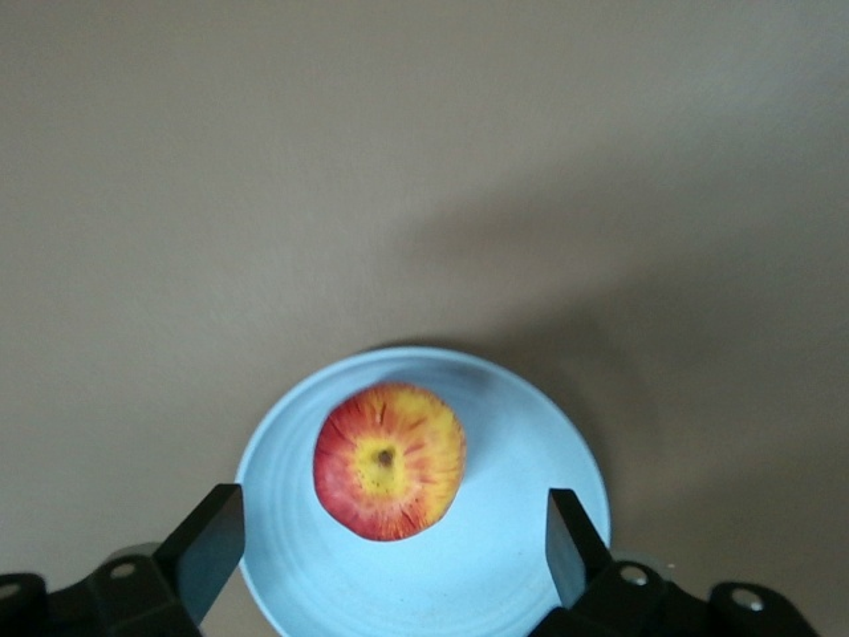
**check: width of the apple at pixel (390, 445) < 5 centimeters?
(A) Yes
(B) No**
B

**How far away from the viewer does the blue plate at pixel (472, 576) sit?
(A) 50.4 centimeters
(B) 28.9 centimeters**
B

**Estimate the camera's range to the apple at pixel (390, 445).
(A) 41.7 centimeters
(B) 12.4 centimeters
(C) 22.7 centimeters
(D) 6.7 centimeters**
C

